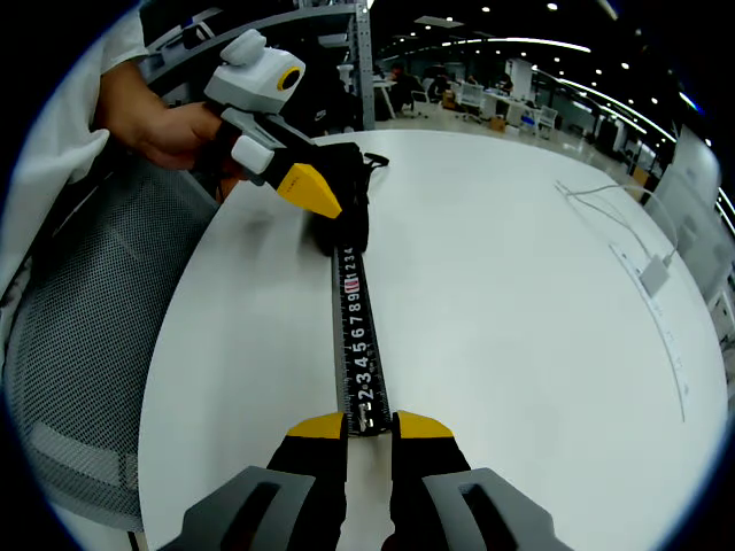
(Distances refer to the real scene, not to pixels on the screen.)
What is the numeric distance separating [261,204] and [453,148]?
1.120 ft

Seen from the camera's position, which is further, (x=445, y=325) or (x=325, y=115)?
(x=325, y=115)

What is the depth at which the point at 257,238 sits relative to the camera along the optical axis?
0.230 metres

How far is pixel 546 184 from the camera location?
285 millimetres

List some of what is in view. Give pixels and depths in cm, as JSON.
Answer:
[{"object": "blade", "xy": [354, 327], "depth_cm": 15.3}]

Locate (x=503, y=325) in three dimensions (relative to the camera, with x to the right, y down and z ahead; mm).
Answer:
(96, 24, 157)

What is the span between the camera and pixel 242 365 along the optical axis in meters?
0.149

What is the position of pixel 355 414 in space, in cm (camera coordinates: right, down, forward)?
(-0.7, 6.0, 10.8)

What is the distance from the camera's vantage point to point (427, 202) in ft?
0.812

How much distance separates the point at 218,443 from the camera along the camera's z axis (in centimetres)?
11.5

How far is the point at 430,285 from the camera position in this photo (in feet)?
0.595

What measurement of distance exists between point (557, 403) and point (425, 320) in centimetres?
11.6

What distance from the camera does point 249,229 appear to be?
9.53 inches

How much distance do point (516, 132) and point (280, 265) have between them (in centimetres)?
414.4

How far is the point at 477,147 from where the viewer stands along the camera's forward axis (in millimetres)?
360

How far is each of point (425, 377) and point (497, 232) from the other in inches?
6.46

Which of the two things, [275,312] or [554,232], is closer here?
[275,312]

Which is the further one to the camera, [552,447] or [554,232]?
[554,232]
